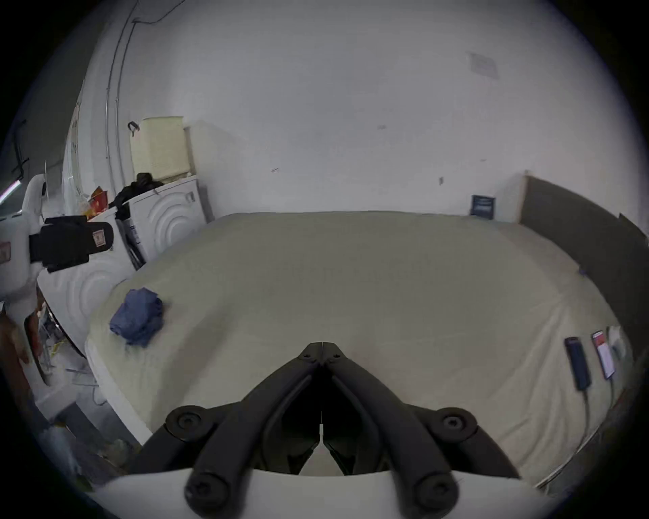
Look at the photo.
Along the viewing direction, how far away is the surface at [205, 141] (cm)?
It's 103.5 centimeters away.

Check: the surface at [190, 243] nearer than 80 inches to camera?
Yes.

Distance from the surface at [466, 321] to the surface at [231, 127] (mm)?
Just about 1487 millimeters.

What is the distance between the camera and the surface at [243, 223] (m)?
1.011 meters.

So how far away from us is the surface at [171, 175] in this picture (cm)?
94.5 centimeters, roughly.

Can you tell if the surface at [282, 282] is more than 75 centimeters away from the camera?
No.

